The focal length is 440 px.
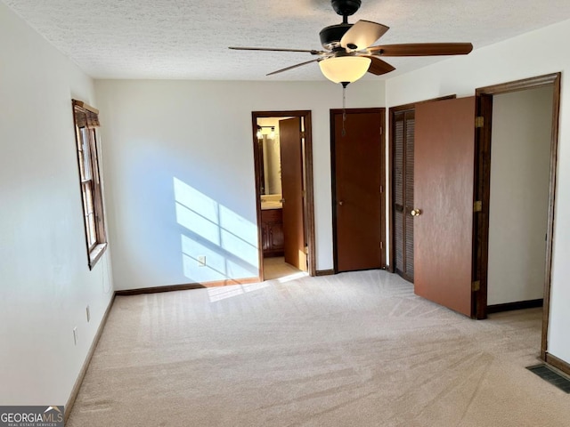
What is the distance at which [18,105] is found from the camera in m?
2.21

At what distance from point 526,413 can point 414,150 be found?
2.58 metres

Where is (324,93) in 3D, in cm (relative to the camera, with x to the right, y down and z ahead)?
(46, -140, 507)

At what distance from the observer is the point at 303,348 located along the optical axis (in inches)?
133

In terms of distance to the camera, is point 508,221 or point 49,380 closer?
point 49,380

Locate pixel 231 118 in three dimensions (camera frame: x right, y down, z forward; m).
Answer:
(-0.60, -1.06, 4.84)

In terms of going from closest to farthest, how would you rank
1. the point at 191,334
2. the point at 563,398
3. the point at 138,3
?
the point at 138,3, the point at 563,398, the point at 191,334

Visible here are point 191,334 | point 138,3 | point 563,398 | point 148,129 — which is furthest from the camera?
point 148,129

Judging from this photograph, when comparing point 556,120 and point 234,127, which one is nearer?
point 556,120

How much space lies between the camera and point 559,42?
282cm

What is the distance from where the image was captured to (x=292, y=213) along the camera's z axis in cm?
572

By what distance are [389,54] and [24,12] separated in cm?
194

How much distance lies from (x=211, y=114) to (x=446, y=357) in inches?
131

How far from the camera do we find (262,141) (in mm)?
6723

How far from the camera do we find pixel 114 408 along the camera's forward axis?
104 inches

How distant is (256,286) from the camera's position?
5.01 metres

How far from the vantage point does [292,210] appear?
5.71 meters

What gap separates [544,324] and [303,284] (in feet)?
8.38

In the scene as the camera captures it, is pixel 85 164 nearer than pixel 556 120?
No

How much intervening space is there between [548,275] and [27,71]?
353cm

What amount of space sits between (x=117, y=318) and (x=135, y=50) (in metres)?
2.44

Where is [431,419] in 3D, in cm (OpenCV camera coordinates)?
(82, 116, 245)

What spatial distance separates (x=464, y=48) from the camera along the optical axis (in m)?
2.17
